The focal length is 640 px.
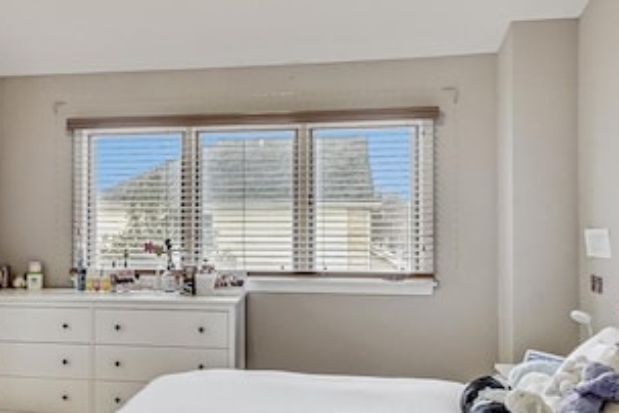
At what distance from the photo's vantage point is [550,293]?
11.5 ft

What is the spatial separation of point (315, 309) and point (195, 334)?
0.81 metres

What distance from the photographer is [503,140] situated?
373cm

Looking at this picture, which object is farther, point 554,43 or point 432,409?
point 554,43

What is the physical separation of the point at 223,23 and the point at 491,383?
93.2 inches

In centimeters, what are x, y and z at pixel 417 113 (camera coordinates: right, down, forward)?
(61, -54, 384)

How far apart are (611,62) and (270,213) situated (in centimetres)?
194

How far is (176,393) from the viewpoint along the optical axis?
215 centimetres

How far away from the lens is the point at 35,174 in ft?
13.0

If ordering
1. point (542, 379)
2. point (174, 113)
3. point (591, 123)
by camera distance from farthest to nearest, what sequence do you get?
1. point (174, 113)
2. point (591, 123)
3. point (542, 379)

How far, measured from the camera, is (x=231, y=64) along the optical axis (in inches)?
154

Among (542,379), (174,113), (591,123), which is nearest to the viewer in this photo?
(542,379)

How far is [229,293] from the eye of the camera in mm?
3726

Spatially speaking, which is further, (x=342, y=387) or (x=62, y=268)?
(x=62, y=268)

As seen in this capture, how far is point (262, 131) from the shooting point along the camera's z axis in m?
3.97

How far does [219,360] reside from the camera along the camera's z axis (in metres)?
3.40

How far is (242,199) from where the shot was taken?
3.97m

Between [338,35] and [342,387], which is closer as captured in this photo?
[342,387]

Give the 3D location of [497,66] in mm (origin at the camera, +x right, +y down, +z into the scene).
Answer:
(1054, -803, 3863)

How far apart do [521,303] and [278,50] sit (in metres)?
1.94

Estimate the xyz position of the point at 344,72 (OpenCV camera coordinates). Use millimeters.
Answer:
(191, -805, 3914)

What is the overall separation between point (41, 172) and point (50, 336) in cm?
114

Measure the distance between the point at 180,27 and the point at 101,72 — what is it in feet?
2.41
